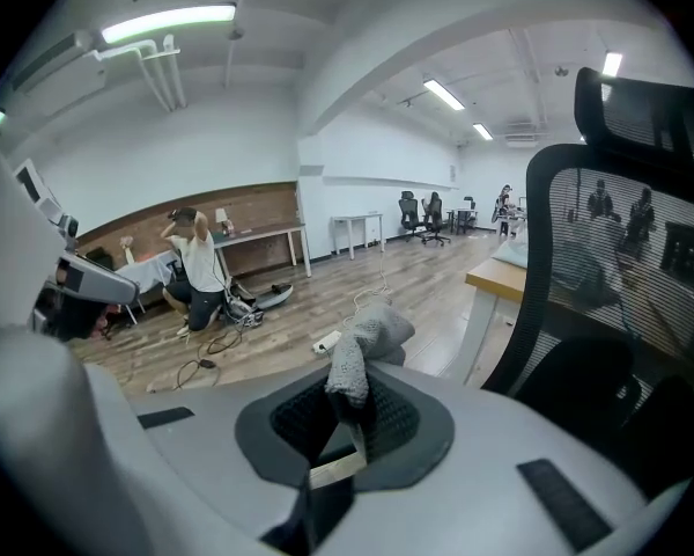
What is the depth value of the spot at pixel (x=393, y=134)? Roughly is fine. 3.12 meters
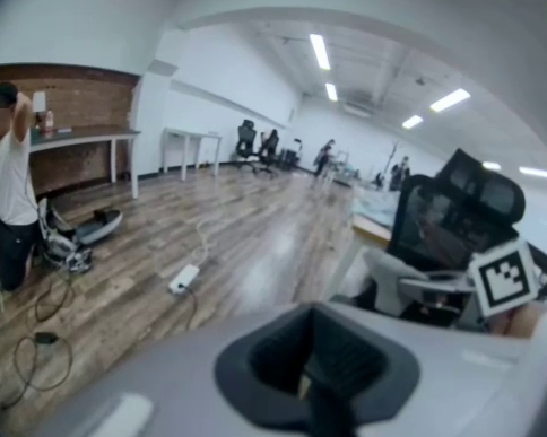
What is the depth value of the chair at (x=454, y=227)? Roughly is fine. 0.35 meters
